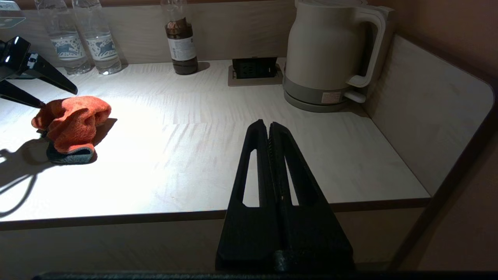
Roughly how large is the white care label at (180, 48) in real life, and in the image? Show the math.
Physical span ≈ 6.0 cm
Opposite edges: (170, 50), (194, 46)
Apparent span = sqrt((194 - 170)^2 + (50 - 46)^2) = 24 px
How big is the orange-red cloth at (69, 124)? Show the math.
Physical span ≈ 12.3 cm
Opposite edges: (35, 128), (103, 122)
Apparent span = sqrt((103 - 35)^2 + (128 - 122)^2) = 68 px
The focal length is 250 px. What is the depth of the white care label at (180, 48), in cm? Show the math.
Distance = focal length * physical span / apparent span = 250 * 6.0 / 24 = 62.5 cm
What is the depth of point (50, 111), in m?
0.45
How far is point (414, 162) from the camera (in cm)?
36.3
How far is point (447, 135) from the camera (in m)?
0.30
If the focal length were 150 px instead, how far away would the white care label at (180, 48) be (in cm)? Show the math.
Distance = focal length * physical span / apparent span = 150 * 6.0 / 24 = 37.5 cm
